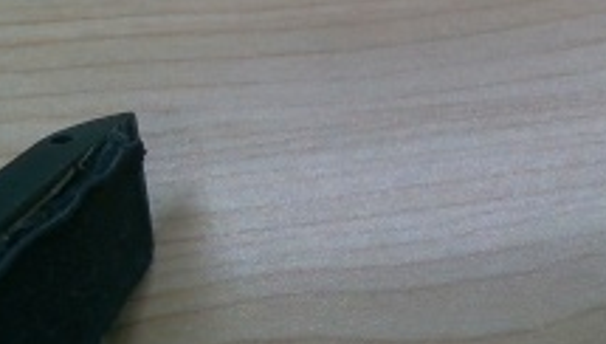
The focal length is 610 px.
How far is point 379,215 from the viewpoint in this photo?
13.0 centimetres

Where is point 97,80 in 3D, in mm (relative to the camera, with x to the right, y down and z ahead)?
(-49, -22, 154)

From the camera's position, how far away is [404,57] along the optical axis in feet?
0.467

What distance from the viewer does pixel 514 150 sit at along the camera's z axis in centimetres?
13.0

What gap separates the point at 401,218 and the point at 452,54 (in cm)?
4.2

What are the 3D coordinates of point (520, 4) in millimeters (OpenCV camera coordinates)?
(54, -41, 143)

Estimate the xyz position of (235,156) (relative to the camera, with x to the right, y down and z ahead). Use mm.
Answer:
(-15, -4, 140)

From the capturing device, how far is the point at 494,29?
0.141m

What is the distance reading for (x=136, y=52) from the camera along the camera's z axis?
0.508ft

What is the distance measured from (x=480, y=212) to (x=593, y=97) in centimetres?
3.9

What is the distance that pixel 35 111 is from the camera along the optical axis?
0.500ft

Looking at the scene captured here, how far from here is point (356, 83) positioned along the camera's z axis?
142mm

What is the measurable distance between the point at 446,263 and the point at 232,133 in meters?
0.056

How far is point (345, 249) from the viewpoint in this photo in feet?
0.421

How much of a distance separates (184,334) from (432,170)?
0.196 feet

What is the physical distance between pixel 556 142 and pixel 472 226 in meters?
0.028

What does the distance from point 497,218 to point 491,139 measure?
0.018 meters

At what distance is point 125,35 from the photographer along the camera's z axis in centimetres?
15.7
